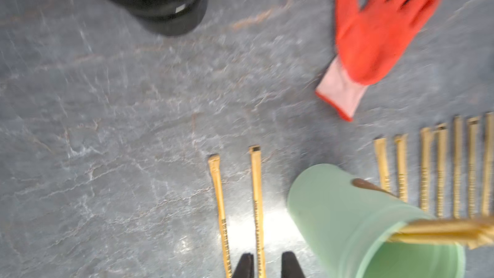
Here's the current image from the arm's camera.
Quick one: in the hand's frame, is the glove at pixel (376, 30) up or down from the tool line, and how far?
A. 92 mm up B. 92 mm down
A.
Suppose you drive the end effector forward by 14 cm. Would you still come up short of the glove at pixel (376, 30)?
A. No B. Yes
B.
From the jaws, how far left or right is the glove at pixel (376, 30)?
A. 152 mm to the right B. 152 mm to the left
A.
